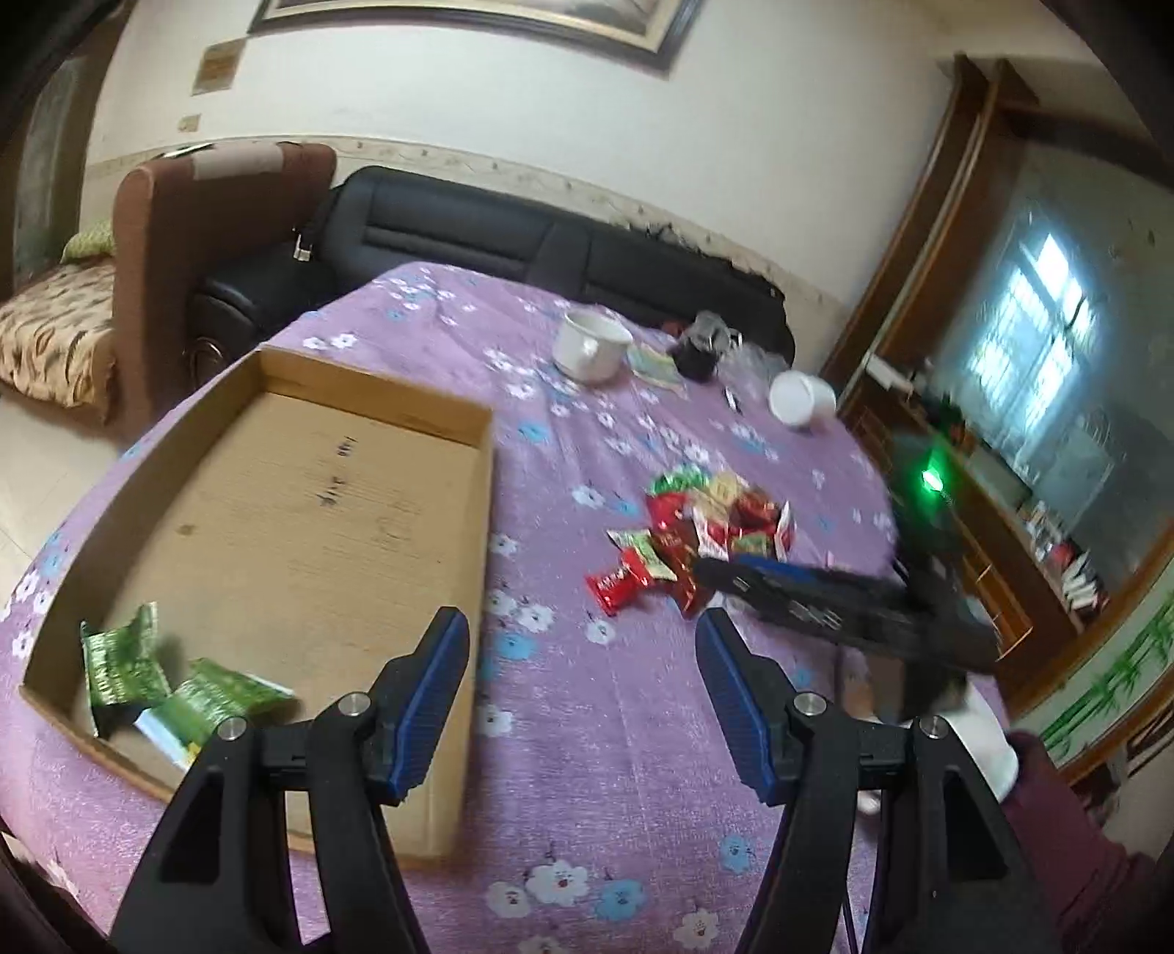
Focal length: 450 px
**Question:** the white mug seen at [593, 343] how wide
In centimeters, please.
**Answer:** Edge to edge, the white mug seen at [593, 343] spans 7.7 centimeters.

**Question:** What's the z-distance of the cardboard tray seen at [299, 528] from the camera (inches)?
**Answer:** The cardboard tray seen at [299, 528] has a depth from the camera of 8.5 inches.

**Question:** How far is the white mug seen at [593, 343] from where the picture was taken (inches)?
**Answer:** Measured from the camera, the white mug seen at [593, 343] is 17.4 inches away.

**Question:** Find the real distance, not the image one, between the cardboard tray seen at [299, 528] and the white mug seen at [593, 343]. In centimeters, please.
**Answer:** The estimated distance from the white mug seen at [593, 343] to the cardboard tray seen at [299, 528] is 33.1 centimeters.

